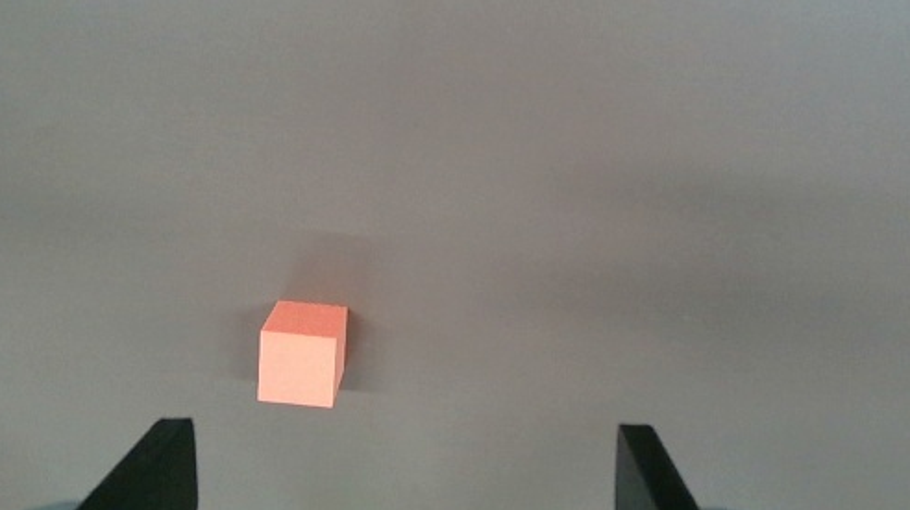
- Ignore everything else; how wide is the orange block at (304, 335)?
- 0.064m
